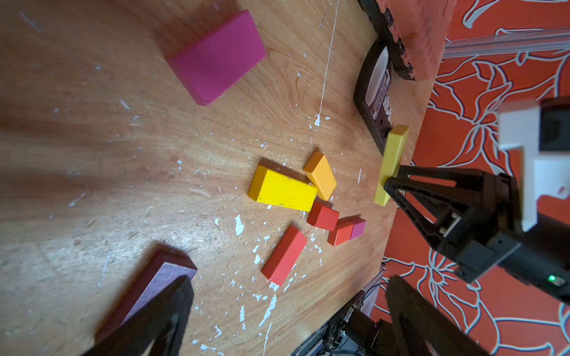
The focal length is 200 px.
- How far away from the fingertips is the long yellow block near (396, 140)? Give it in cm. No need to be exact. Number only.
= 18
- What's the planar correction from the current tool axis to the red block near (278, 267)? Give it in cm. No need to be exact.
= left 1, then down 10
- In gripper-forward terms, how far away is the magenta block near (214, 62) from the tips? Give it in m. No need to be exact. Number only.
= 0.08
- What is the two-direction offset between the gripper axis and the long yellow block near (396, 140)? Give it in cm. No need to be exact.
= right 11, then up 2
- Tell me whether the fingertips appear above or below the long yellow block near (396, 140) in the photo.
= Below.
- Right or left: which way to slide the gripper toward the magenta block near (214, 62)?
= left
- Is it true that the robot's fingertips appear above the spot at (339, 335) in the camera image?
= Yes.
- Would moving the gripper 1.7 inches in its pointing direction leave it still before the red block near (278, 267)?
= Yes.
